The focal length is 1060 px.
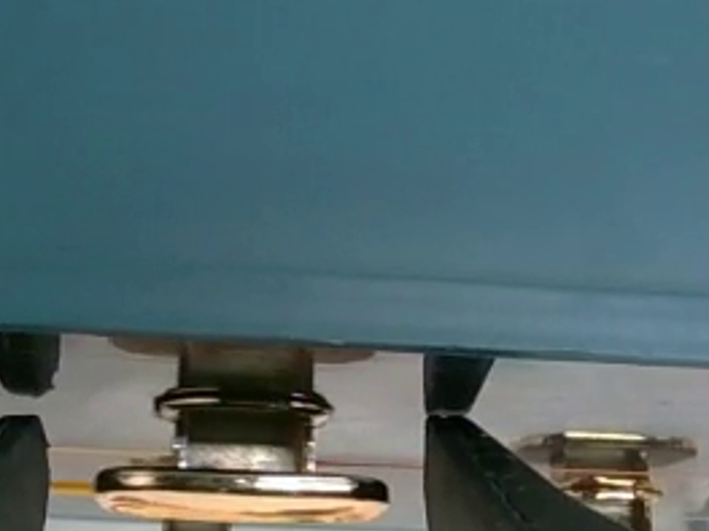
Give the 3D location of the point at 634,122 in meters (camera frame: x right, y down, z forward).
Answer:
(0.032, -0.017, 0.127)

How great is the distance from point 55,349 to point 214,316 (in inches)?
1.07

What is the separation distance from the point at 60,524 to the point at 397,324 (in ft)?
0.78

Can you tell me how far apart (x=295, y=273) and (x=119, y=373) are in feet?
0.13

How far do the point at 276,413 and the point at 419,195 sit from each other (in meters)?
0.04

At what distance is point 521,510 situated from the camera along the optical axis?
10.3 cm

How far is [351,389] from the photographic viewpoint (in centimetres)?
14.8

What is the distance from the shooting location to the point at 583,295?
0.12 metres

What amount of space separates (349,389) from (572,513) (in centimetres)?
5.1

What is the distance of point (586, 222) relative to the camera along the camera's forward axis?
121mm

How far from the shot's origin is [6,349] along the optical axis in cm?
11.7

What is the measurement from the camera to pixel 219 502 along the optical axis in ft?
0.44

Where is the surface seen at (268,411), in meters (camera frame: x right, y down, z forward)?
(-0.011, 0.019, 0.137)

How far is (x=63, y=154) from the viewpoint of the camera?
113 mm

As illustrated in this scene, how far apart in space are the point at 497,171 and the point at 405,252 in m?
0.01

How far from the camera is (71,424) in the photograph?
0.587 feet

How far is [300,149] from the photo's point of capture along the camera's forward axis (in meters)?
0.12

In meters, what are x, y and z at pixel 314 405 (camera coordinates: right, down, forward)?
(-0.006, 0.019, 0.139)

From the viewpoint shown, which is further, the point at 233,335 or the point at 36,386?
the point at 36,386
